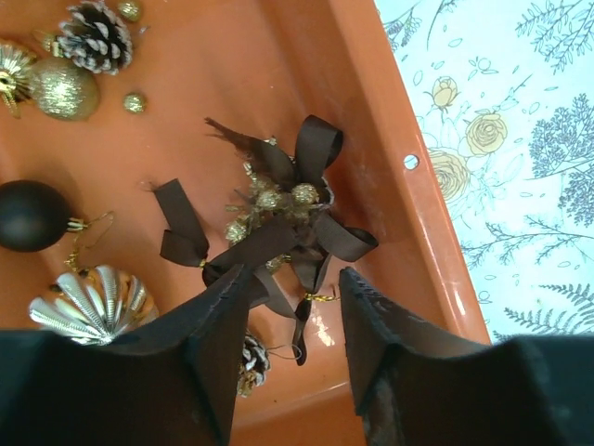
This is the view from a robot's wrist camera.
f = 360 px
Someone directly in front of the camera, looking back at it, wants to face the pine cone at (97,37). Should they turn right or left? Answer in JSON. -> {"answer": "right"}
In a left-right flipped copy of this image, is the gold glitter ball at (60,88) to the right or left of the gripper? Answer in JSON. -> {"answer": "right"}
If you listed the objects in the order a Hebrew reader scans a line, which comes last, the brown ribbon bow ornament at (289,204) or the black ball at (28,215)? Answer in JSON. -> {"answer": "the black ball"}
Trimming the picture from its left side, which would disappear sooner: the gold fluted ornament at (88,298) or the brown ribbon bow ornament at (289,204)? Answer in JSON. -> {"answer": "the gold fluted ornament"}
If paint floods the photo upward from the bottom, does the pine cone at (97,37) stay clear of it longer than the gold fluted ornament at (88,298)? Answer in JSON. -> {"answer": "yes"}
